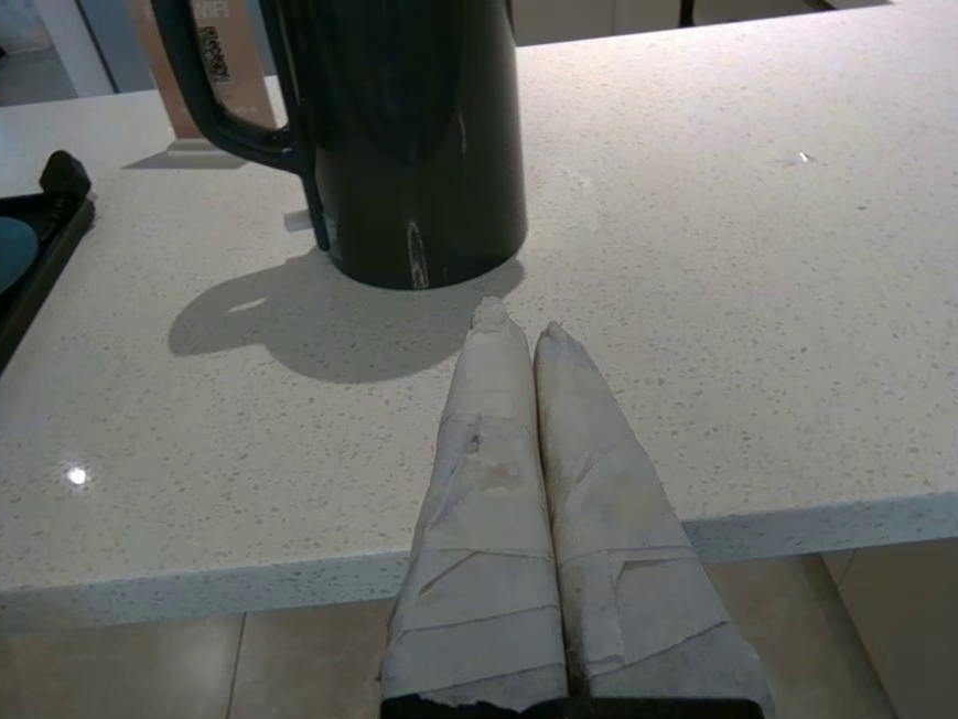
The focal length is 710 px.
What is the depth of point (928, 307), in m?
0.395
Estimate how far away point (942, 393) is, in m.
0.351
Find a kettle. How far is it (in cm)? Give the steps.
Location: (411, 132)
Endpoints: (215, 145), (521, 145)
Size in pixels = 521 - 215 = 306 px
Physical size ≈ 18.0 cm
Distance = focal length × physical size / size in pixels = 710 × 18.0 / 306 = 41.8 cm
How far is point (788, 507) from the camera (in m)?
0.316
